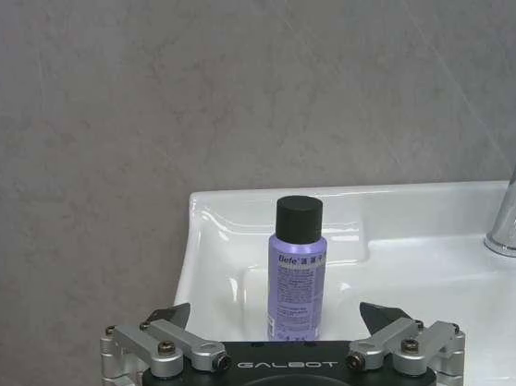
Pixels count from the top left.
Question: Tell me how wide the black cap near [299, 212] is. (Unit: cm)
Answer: 3.2 centimetres

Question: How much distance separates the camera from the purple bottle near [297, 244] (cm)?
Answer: 26.4 centimetres

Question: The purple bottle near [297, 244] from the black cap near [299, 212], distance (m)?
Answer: 0.024 metres

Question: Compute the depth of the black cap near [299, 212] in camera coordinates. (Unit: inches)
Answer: 10.1 inches

